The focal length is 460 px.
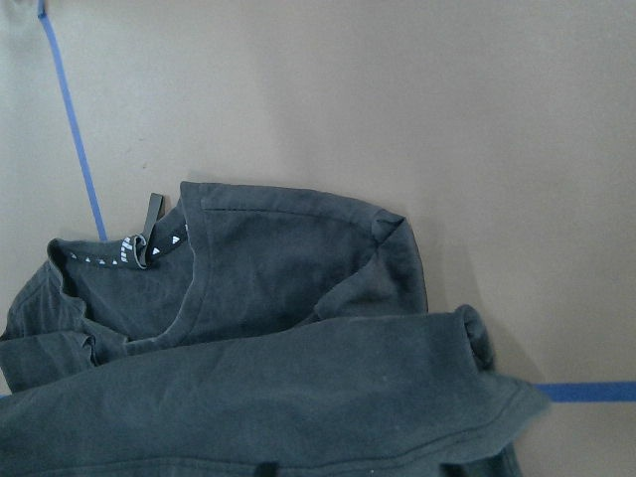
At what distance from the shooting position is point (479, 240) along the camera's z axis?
23.3cm

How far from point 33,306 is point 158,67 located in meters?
0.292

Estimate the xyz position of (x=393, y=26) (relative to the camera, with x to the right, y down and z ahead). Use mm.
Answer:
(39, -110, 240)

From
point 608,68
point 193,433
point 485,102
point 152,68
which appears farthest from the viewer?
point 152,68

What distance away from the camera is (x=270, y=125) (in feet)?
0.949

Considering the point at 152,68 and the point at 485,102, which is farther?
the point at 152,68

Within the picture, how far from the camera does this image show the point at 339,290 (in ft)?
0.837

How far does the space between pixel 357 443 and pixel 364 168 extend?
151 millimetres

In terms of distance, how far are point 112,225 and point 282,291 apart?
7.11 inches

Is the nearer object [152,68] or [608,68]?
[608,68]

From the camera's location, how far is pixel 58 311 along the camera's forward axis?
0.444 meters

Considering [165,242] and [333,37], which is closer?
[333,37]

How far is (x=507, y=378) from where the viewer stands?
224 millimetres

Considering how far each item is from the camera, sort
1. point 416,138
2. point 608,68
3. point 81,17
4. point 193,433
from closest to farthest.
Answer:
1. point 608,68
2. point 416,138
3. point 193,433
4. point 81,17

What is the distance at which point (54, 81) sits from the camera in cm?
40.0

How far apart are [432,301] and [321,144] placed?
0.111 meters

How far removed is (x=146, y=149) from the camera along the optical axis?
1.154ft

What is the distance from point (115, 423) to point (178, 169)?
0.181 meters

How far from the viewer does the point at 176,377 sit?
11.65 inches

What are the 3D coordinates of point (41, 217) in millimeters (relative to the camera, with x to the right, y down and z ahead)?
(-268, -19, 443)

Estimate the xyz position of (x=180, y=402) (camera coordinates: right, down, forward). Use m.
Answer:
(-0.087, 0.104, 0.289)

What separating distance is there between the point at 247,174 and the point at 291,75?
7.0 centimetres

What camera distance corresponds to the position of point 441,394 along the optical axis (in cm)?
22.4
